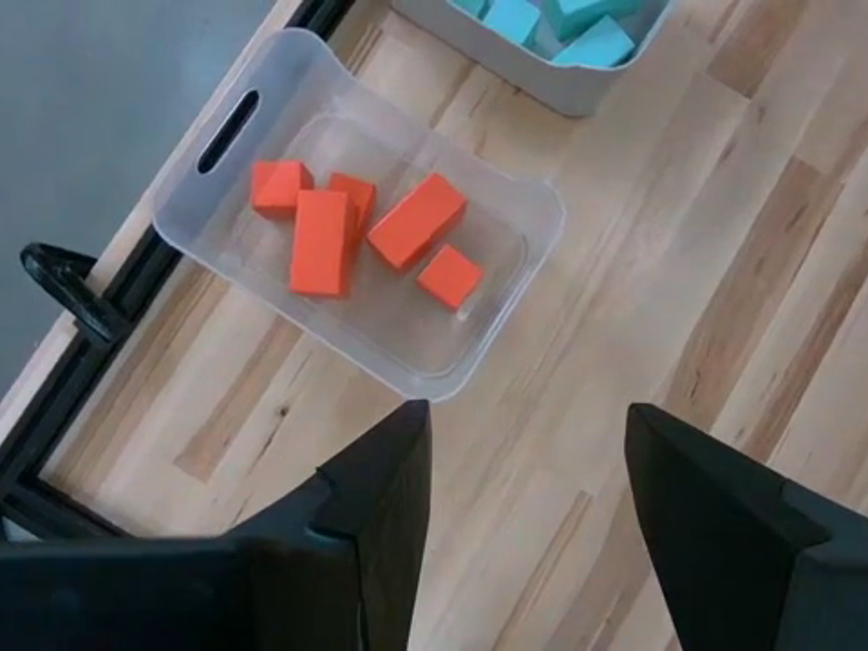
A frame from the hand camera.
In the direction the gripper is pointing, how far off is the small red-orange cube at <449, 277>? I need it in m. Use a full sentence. The forward distance from the fingertips along the gripper's pointing direction to the small red-orange cube at <449, 277> is 0.255 meters.
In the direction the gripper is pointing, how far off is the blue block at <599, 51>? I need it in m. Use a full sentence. The forward distance from the fingertips along the gripper's pointing direction to the blue block at <599, 51> is 0.324 meters.
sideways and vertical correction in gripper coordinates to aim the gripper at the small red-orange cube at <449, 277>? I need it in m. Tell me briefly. It's 0.037 meters left and 0.037 meters down.
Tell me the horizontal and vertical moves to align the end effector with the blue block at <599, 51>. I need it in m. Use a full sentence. To aim the arm at the blue block at <599, 51>, jog it 0.059 meters right and 0.097 meters up.
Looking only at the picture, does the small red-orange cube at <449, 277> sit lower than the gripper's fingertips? No.
